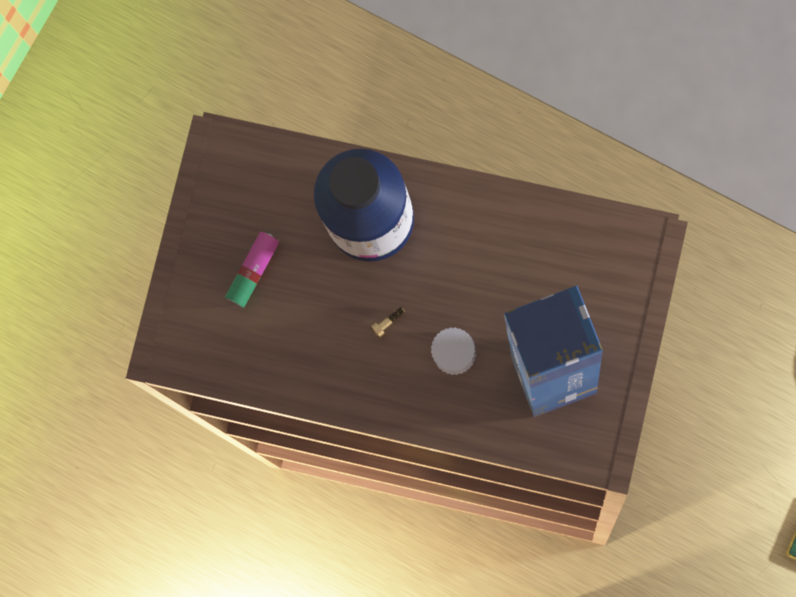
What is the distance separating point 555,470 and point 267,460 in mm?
664

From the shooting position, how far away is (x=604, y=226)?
4.594 ft

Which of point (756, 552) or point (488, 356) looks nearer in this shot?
point (488, 356)

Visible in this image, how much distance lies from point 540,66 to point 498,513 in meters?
1.02

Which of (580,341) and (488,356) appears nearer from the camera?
(580,341)

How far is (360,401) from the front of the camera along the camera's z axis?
1394 mm

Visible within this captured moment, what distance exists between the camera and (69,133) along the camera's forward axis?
7.137 feet

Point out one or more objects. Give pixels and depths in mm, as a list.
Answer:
- bottle [364,204]: 1299 mm
- bolt [385,322]: 1392 mm

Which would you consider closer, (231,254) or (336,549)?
(231,254)

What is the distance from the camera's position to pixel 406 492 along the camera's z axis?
207.9 cm

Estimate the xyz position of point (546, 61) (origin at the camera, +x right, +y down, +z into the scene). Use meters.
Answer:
(0.203, -0.325, 2.936)

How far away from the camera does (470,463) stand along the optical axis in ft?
5.11

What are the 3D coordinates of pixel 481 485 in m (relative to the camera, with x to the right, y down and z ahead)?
(0.067, 0.151, 1.727)

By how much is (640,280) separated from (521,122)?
76.8cm

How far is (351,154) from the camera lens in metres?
1.33

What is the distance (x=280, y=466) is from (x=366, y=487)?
8.7cm

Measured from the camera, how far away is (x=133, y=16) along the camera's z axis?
219.0cm

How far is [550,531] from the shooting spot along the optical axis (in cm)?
206.2
